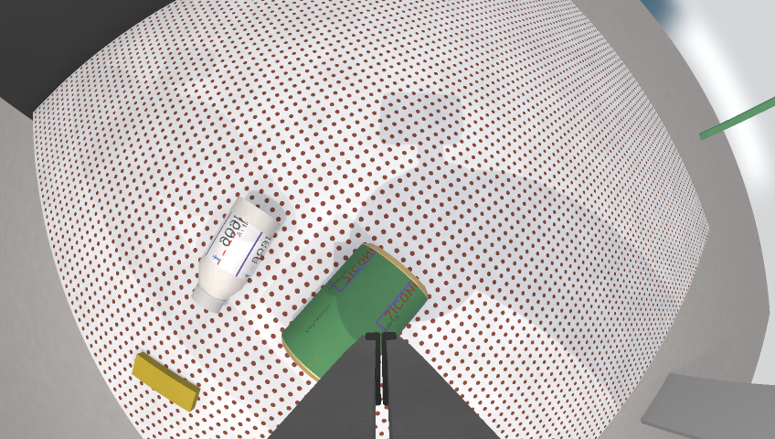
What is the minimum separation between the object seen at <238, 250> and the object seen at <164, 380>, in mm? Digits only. 91
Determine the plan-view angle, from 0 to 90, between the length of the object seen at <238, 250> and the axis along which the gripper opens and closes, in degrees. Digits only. 60
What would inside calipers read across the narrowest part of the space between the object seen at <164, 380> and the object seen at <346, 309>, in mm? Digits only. 118
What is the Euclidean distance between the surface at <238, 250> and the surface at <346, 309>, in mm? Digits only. 103
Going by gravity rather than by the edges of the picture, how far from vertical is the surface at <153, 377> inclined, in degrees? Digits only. 90
